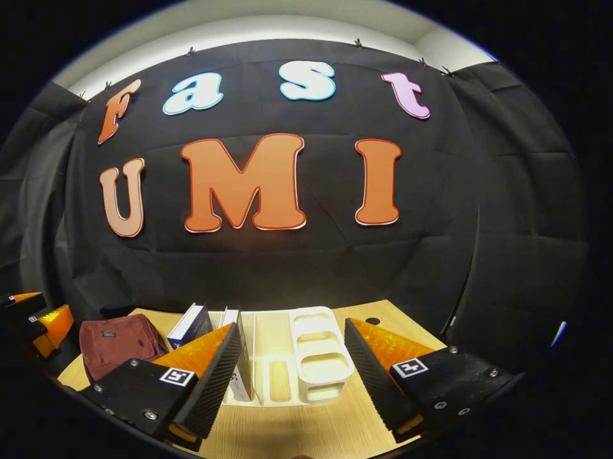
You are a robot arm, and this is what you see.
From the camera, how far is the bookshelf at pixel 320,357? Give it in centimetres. 34
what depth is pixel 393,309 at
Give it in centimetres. 70
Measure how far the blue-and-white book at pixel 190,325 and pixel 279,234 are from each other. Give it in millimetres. 375
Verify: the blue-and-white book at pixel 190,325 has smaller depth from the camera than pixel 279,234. Yep
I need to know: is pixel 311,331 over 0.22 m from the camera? Yep
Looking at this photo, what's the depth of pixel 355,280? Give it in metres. 0.69
